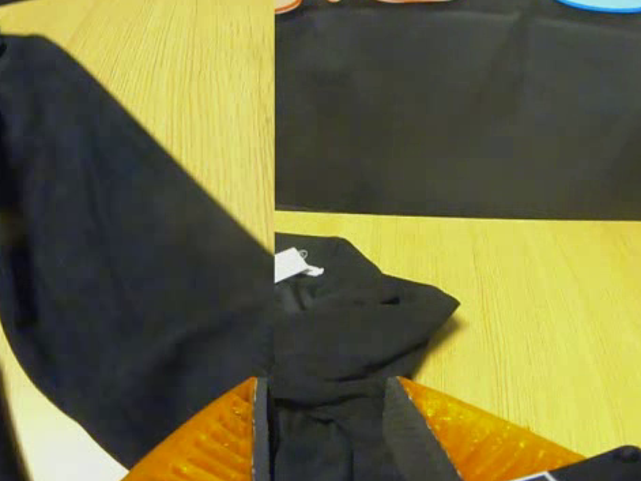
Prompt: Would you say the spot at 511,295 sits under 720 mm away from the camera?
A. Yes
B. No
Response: A

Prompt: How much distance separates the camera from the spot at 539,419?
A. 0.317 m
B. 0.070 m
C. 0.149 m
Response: A

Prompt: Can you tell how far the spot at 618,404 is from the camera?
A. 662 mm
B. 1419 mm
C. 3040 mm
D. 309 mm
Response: D

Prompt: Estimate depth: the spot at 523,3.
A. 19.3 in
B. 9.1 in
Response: A

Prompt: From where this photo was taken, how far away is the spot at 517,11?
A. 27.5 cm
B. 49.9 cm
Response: B

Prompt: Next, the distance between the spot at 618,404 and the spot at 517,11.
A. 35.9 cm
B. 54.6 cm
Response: B

